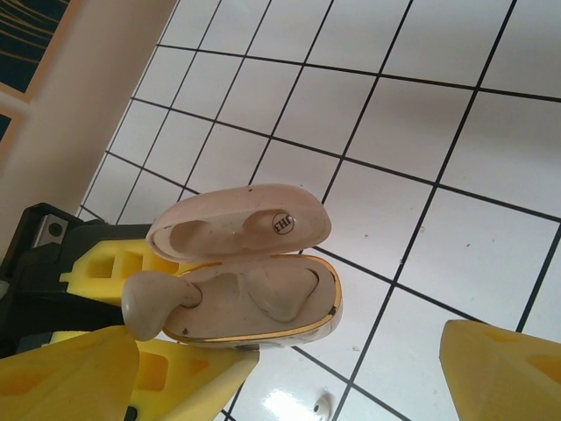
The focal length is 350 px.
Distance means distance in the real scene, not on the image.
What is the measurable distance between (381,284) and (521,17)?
0.28 metres

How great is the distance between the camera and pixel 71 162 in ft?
1.98

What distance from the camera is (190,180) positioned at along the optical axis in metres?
0.47

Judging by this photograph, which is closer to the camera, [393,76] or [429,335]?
[429,335]

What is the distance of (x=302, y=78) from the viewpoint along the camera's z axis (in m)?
0.42

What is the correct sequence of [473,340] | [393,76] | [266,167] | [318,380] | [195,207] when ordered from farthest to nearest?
[266,167], [393,76], [318,380], [195,207], [473,340]

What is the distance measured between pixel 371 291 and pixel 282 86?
0.27 m

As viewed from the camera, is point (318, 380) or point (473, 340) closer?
point (473, 340)

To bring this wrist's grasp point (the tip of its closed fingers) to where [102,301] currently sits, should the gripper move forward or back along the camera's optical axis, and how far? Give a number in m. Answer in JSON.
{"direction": "forward", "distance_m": 0.030}

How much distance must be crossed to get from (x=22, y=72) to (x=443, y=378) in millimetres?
669

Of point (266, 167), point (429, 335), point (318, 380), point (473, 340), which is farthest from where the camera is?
point (266, 167)

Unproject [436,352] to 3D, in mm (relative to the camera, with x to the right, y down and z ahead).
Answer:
(132, 116, 290)

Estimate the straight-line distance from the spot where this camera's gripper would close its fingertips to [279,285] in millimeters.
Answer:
16

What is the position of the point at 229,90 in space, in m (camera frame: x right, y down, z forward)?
(-0.071, -0.171, 0.479)

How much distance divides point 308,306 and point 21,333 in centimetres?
10.7

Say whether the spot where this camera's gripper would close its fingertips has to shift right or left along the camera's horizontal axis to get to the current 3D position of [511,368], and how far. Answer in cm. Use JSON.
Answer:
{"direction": "right", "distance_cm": 4.2}

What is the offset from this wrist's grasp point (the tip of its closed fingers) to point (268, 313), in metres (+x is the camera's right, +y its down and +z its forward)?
(-0.005, -0.006, 0.006)

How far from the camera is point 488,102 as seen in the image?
31.9 cm

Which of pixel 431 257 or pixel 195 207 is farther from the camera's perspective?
pixel 431 257

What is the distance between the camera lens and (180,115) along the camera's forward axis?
51.4 centimetres

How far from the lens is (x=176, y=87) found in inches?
20.99

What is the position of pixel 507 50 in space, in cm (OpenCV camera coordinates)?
(21.3, -15.4, 32.2)

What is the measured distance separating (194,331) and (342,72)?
373 millimetres

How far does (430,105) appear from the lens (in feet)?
1.12

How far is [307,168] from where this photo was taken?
391 millimetres

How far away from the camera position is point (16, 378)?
6.9 cm

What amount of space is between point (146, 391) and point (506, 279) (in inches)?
11.22
